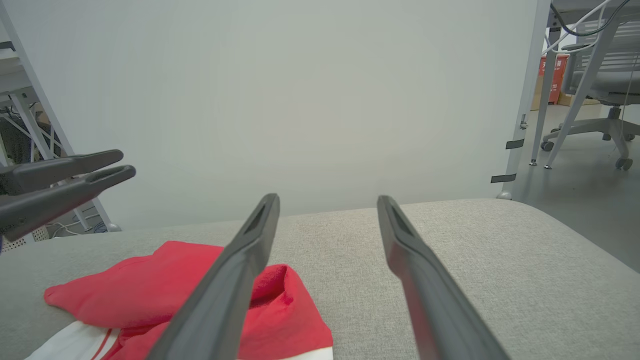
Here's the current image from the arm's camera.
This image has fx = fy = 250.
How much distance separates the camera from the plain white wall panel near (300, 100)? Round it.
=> Somewhere near 59 centimetres.
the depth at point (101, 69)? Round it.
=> I'd say 57 centimetres.
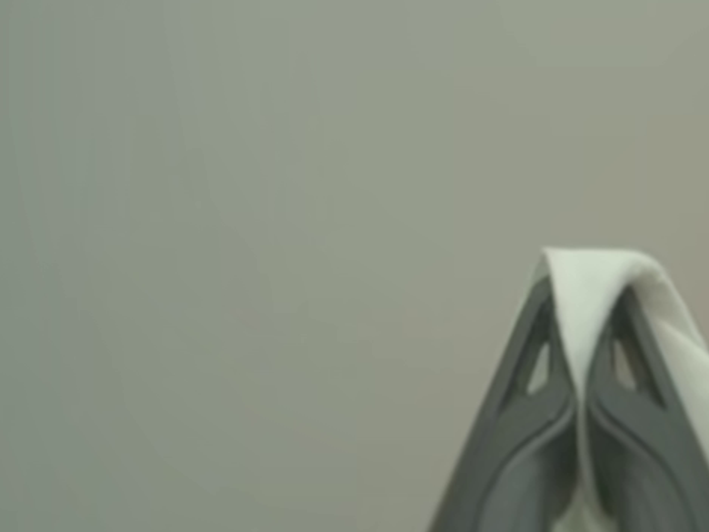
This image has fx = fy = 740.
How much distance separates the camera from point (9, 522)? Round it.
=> Somewhere near 35 centimetres.
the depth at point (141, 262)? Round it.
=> I'd say 33 centimetres.
